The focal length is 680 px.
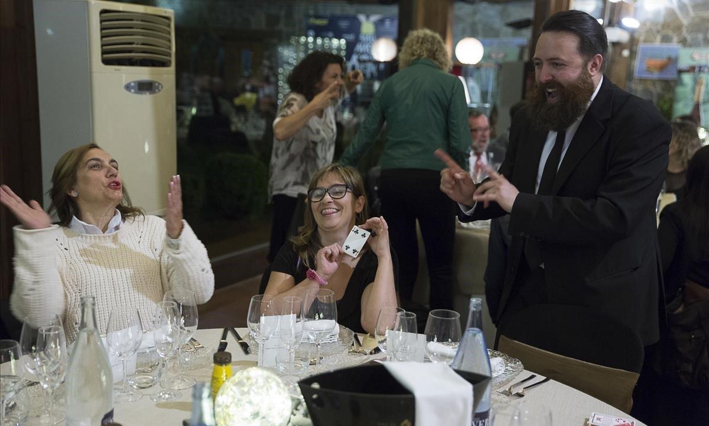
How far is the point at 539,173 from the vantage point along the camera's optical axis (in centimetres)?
265

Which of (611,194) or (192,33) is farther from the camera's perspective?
(192,33)

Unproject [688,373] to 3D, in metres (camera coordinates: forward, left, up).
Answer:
(2.69, -1.31, -0.63)

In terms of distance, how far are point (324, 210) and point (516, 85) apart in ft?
16.9

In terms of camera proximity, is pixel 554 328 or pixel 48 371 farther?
pixel 554 328

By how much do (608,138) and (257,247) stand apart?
12.8 feet

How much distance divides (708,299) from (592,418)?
5.28ft

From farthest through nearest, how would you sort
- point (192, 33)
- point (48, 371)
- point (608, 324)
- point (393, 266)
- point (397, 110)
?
point (192, 33) > point (397, 110) > point (393, 266) > point (608, 324) > point (48, 371)

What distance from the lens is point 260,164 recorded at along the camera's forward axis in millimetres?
6000

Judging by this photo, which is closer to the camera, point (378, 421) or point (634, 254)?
point (378, 421)

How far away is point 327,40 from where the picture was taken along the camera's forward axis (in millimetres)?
6832

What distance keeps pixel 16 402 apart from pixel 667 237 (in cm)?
266

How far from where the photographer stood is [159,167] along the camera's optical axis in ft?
13.2

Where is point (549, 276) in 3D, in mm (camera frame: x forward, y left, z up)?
(2545, -729, -237)

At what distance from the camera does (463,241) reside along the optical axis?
4293 millimetres

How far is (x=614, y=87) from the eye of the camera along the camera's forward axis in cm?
249

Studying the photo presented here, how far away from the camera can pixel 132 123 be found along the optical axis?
12.4ft

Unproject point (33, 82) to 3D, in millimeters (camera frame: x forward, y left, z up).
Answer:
(3650, 1717, 698)

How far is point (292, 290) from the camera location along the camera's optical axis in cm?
248

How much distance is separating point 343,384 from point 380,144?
6447mm

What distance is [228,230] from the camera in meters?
5.90

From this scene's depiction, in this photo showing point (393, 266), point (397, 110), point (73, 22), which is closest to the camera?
point (393, 266)

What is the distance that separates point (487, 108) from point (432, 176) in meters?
3.83
